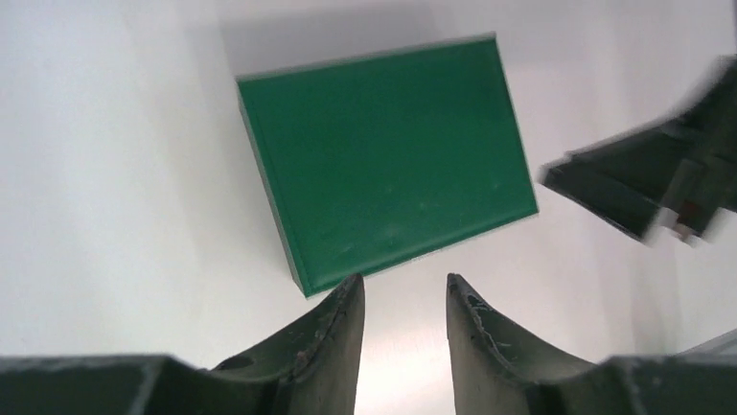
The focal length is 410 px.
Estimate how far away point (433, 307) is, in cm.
45.4
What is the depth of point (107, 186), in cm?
34.2
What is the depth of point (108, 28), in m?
0.34
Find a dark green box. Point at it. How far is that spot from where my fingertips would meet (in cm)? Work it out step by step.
Where the fingertips would meet: pixel (404, 280), depth ≈ 14.9 cm
Dark green box: pixel (384, 133), depth ≈ 33.2 cm
Ahead = object depth - fingertip depth = 33.2 - 14.9 = 18.3 cm
Right of the fingertips ≈ -1.8 cm
Down from the fingertips ≈ -9.7 cm
Distance = sqrt(ahead^2 + right^2 + down^2) = sqrt(18.3^2 + (-1.8)^2 + (-9.7)^2) = 20.8 cm
